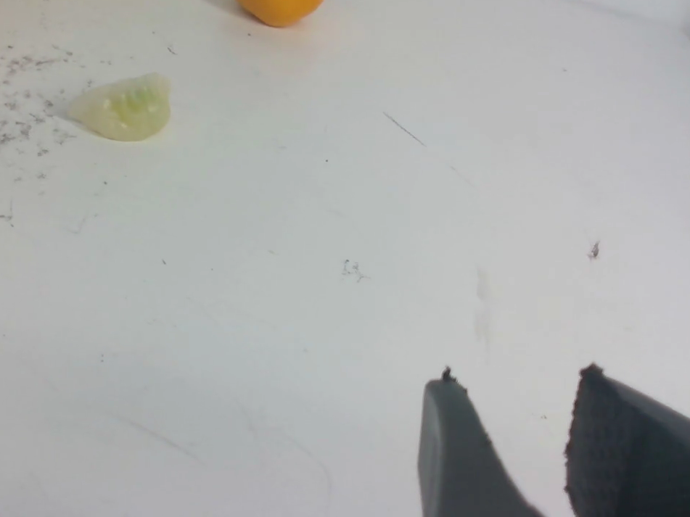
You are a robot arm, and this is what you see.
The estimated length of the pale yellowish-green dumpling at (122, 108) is 1.9in.
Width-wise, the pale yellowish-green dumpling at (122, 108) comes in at 1.2in.
